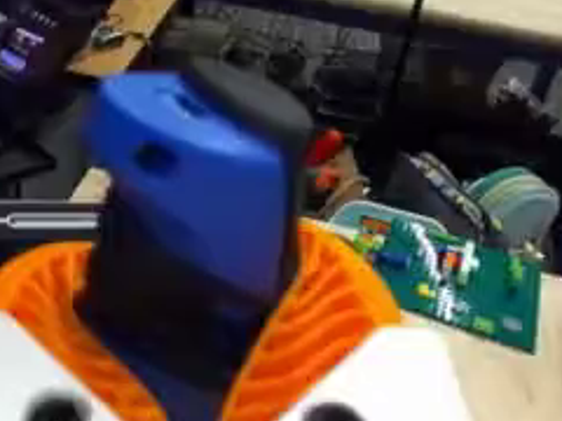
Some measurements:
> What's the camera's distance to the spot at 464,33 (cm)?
216.3 centimetres.
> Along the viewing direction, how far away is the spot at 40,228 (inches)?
Close to 11.1 inches.
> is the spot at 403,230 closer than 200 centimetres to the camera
Yes
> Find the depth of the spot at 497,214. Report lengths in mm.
1147 millimetres.
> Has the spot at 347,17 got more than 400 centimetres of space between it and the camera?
No
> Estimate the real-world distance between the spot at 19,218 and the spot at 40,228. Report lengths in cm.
roughly 0.8 centimetres
